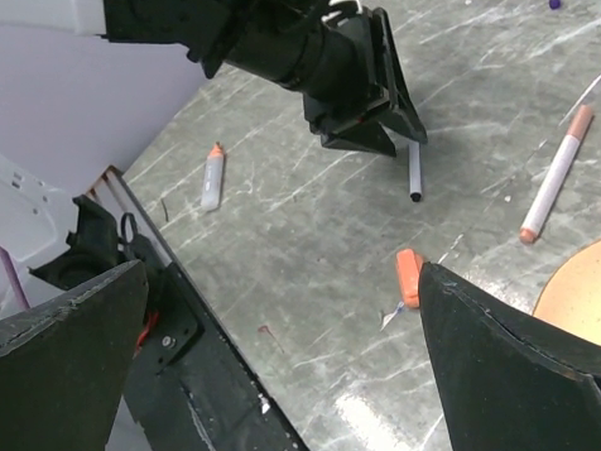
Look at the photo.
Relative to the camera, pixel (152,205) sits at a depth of 67.8 centimetres.
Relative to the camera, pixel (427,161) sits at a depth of 46.2 centimetres.
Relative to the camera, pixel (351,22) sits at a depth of 40.1 centimetres.
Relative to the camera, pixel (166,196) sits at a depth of 66.9 centimetres.
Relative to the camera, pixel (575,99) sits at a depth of 41.0 centimetres.
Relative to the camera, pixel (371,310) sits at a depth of 42.2 centimetres.
